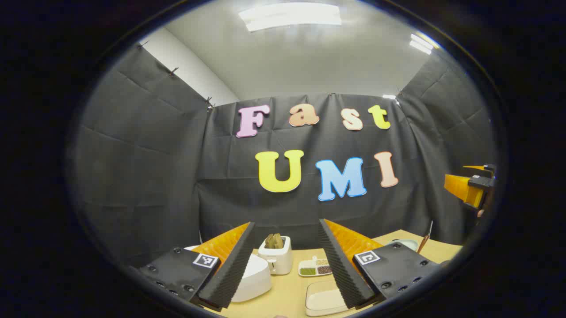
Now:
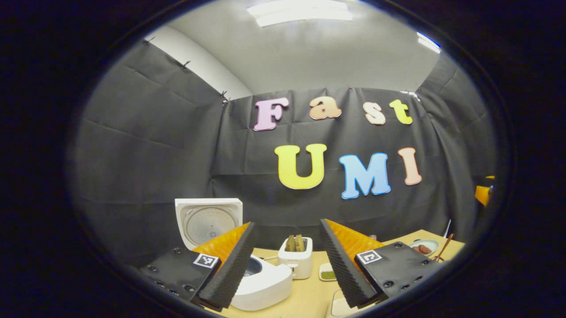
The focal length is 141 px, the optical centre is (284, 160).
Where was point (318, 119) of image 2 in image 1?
[296, 126]
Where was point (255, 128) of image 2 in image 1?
[238, 134]
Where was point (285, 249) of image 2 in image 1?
[265, 246]
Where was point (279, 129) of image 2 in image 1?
[260, 135]
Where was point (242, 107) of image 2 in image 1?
[225, 114]
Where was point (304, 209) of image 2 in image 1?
[283, 211]
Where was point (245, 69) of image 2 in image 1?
[231, 73]
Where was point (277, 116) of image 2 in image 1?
[259, 123]
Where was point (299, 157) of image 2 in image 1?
[277, 163]
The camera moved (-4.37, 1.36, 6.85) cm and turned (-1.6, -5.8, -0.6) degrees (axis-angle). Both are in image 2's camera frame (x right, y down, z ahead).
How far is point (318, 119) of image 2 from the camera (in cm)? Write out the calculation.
In image 1: (296, 126)
Lens distortion: too large to triangulate
Estimated depth ~ 99.6 cm
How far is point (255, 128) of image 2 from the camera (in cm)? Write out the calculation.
In image 1: (238, 134)
Lens distortion: too large to triangulate
Estimated depth ~ 111.5 cm
